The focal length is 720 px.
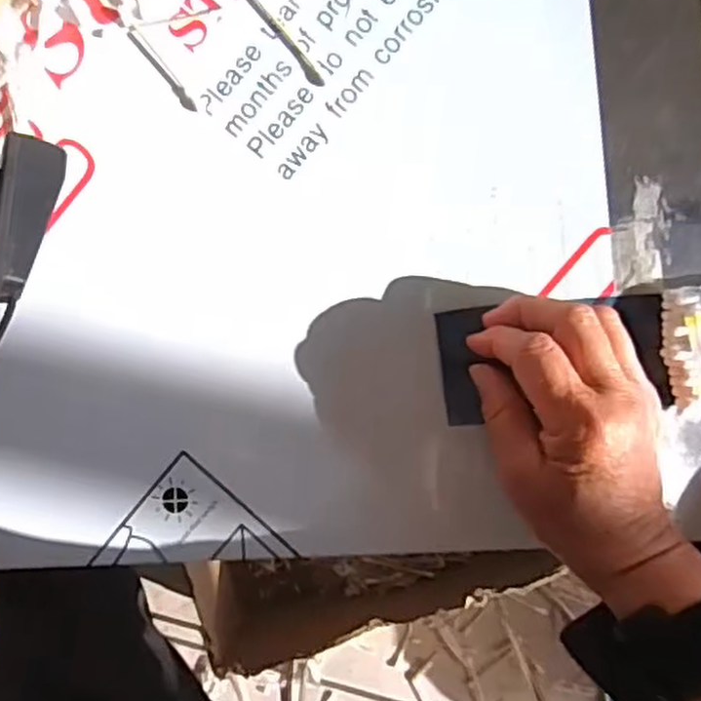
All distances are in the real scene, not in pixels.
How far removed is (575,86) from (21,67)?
0.296 m

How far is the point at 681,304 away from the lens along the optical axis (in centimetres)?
37.2

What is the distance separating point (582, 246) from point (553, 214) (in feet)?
0.073

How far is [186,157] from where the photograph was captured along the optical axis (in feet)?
1.223

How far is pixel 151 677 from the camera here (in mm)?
414

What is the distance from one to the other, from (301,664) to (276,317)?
59.1 cm

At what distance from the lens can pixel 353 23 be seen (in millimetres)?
370

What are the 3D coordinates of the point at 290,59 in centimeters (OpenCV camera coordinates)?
(-3.3, -15.7, 37.0)

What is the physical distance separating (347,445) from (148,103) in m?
0.214

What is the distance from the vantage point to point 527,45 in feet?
1.217

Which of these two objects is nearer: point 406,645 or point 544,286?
point 544,286

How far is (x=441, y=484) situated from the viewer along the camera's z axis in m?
0.387

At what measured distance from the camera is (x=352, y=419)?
1.272 feet

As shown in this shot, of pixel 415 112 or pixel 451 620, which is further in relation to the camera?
pixel 451 620

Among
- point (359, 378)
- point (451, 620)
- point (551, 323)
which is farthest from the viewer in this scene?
point (451, 620)

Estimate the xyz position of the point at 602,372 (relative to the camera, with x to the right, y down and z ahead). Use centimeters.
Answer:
(11.0, 0.8, 33.7)

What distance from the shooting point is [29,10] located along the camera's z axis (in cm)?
36.2

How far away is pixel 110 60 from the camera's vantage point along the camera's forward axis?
368 mm

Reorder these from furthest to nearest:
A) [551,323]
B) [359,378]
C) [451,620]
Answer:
[451,620]
[359,378]
[551,323]

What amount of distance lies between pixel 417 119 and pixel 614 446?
0.185m

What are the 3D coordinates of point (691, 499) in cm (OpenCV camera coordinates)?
(16.7, 7.2, 38.7)

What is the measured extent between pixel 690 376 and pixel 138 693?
33.7 cm

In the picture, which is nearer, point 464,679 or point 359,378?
point 359,378
